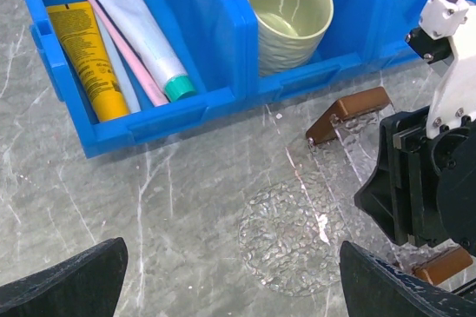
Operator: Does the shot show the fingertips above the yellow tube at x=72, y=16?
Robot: no
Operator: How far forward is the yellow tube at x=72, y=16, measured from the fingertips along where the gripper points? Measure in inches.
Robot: 11.7
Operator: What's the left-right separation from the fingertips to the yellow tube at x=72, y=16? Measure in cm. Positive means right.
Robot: -17.1
